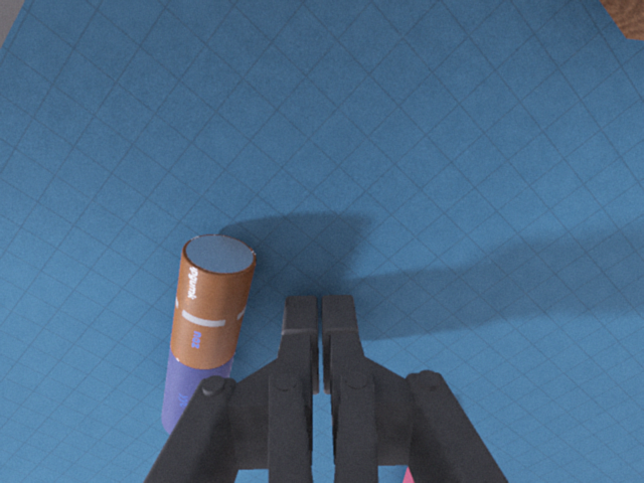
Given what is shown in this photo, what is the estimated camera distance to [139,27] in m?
0.085

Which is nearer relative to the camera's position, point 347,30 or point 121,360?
point 347,30

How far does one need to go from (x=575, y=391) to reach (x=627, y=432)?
3.7cm

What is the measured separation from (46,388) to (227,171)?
4.14 inches

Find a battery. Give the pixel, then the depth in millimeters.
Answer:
[205,316], 101 millimeters

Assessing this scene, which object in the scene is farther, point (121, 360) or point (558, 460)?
point (558, 460)

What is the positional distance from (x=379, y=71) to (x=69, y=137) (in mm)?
74

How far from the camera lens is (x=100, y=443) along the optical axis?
15.5 cm

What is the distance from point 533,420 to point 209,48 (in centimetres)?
16.3

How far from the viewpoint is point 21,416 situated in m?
0.146

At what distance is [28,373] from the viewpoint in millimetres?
135

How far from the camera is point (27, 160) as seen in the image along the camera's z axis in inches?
3.89

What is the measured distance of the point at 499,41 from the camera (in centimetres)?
8.8

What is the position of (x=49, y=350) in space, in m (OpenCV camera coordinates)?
(-0.087, 0.035, 0.130)

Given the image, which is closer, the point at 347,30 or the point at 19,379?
the point at 347,30

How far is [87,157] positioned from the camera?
99mm

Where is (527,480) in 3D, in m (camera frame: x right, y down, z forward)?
(0.087, 0.102, 0.173)

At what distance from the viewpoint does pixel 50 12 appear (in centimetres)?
8.3
